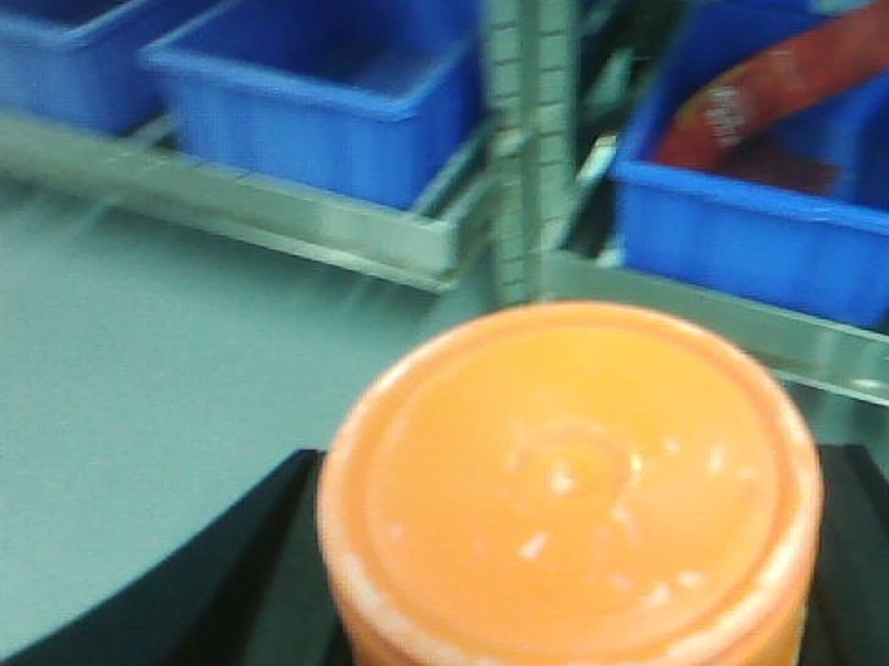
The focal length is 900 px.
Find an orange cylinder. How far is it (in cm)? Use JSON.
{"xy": [570, 490], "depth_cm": 9.1}
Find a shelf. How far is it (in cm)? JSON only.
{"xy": [789, 345], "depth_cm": 114.3}
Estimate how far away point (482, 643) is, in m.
0.080
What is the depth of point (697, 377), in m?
0.103
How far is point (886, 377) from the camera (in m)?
1.132
